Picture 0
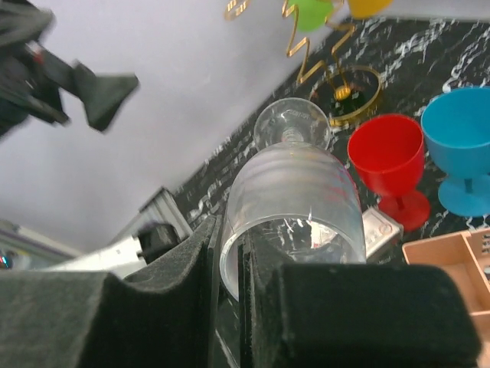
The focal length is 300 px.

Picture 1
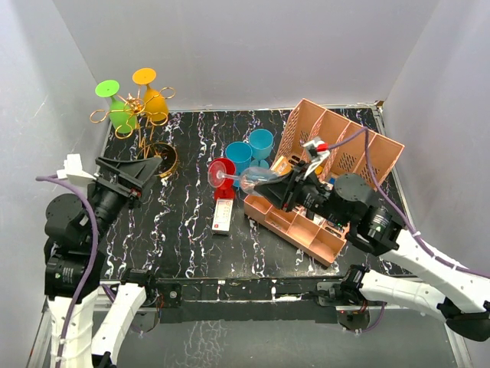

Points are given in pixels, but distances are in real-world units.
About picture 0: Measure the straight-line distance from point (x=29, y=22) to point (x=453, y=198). 52.8 cm
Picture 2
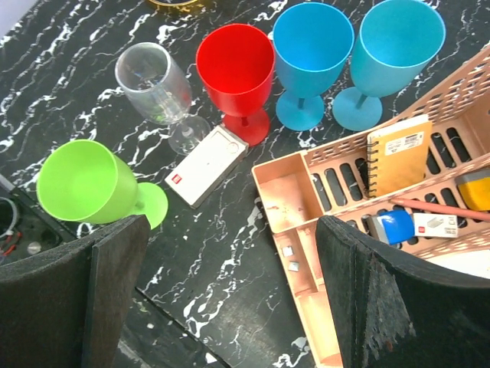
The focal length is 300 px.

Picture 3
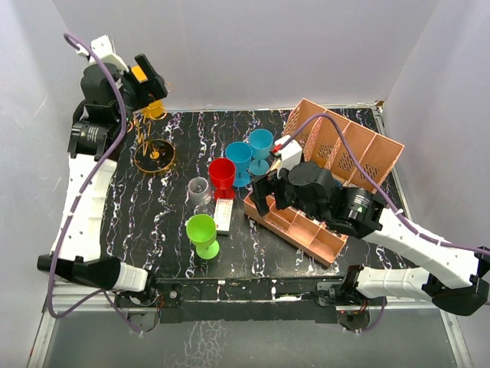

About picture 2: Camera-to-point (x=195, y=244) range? 43.7 cm
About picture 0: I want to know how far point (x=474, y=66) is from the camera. 53.3 cm
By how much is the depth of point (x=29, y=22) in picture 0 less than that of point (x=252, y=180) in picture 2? 21.8 cm
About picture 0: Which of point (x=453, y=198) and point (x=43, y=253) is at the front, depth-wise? point (x=453, y=198)
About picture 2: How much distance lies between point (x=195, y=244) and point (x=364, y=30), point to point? 34.6 cm
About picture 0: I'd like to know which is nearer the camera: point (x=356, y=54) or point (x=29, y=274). point (x=29, y=274)
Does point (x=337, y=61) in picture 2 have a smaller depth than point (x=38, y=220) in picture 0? yes
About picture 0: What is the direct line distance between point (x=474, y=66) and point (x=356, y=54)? 25.8 cm
